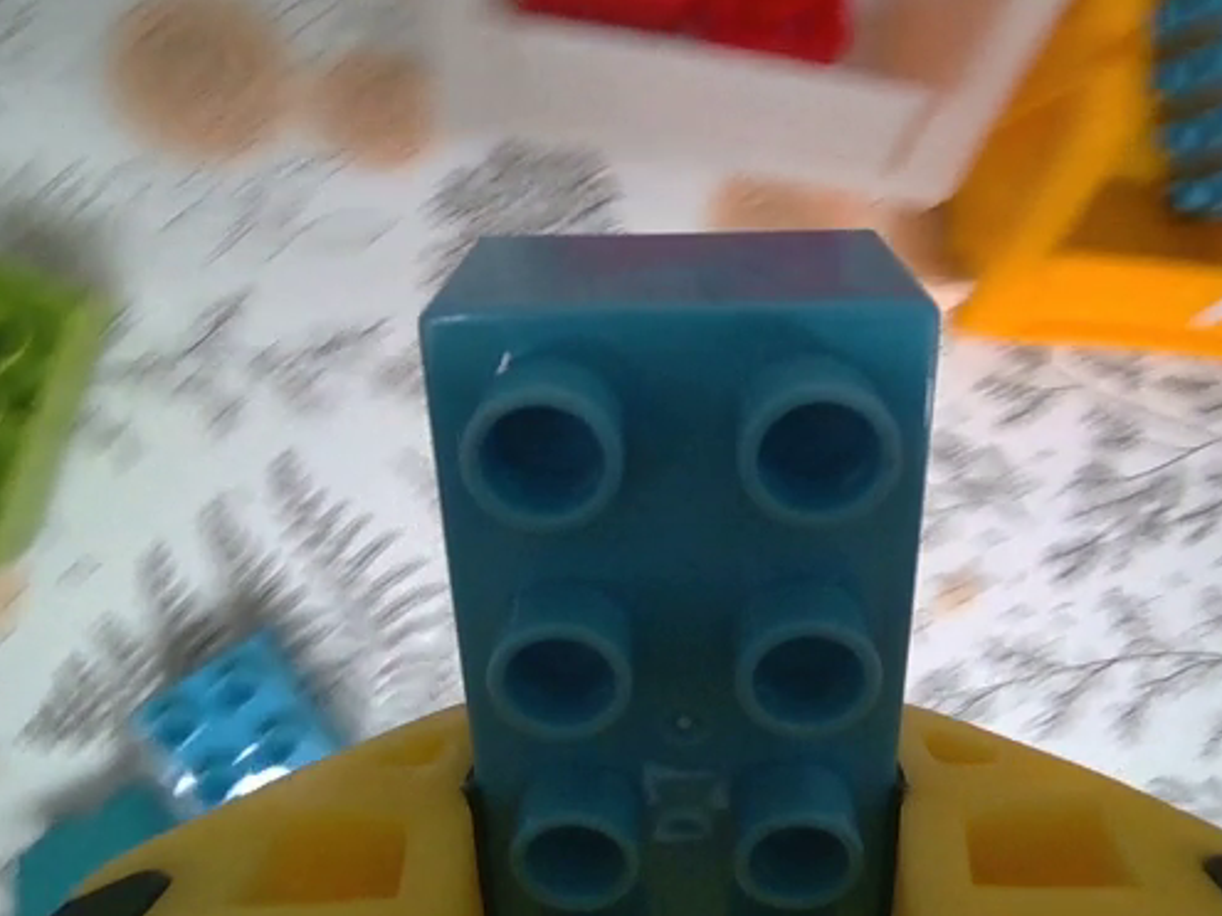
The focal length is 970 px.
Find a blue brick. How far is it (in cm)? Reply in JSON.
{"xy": [682, 423], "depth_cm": 5.9}
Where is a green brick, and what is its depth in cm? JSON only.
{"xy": [1, 341], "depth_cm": 20.4}
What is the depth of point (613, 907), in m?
0.07
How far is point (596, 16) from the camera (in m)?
0.21
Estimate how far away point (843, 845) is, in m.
0.07
